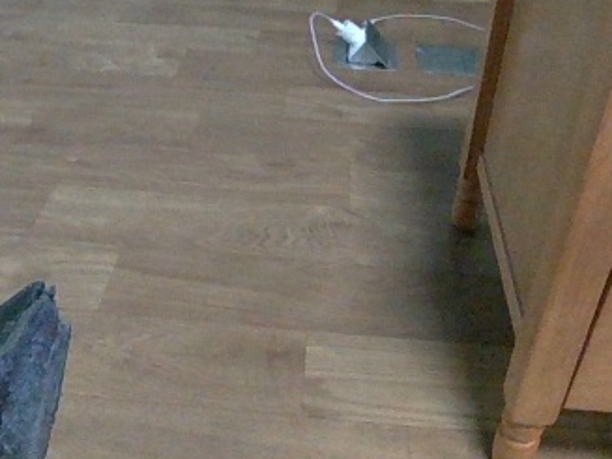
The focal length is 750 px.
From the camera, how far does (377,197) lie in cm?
105.5

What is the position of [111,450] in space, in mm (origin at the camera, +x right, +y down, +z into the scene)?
(-183, 207, 718)

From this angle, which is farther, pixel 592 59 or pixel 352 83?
pixel 352 83

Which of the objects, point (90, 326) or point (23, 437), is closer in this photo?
point (23, 437)

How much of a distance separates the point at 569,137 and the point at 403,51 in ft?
3.106

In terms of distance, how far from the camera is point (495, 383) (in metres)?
0.803

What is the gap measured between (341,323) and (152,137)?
464 millimetres

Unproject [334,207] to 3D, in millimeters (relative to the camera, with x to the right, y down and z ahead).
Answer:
(39, -32, 1034)

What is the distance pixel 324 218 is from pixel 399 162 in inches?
7.28

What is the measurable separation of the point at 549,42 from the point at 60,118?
0.822m

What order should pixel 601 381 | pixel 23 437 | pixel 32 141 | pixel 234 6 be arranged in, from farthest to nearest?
pixel 234 6 > pixel 32 141 > pixel 601 381 > pixel 23 437

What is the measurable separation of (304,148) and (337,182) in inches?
3.89

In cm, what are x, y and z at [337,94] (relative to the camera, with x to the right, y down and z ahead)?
(5.5, -23.4, 128.5)

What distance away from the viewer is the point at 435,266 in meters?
0.949

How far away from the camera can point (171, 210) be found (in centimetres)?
100.8

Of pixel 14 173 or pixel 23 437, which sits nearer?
pixel 23 437

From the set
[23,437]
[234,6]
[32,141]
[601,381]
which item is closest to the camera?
[23,437]

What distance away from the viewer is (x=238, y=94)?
1266 millimetres

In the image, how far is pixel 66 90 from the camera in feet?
4.083

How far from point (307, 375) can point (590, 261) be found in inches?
14.32

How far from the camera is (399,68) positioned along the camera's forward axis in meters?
1.377

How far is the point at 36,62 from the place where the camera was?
1.319m

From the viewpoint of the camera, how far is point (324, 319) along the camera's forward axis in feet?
2.852
